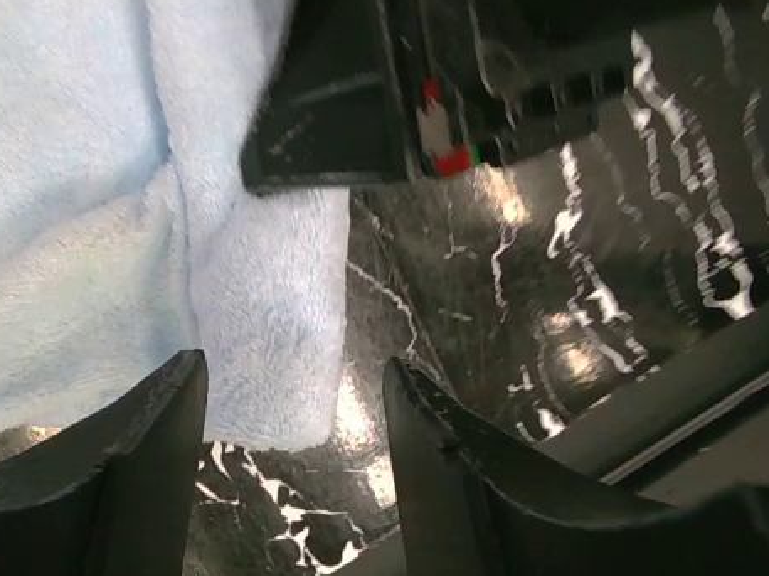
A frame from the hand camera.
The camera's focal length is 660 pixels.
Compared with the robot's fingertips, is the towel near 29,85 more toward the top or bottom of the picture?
top
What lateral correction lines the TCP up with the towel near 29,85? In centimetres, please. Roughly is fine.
left: 10 cm
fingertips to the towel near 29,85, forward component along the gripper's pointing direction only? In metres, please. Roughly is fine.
approximately 0.12 m
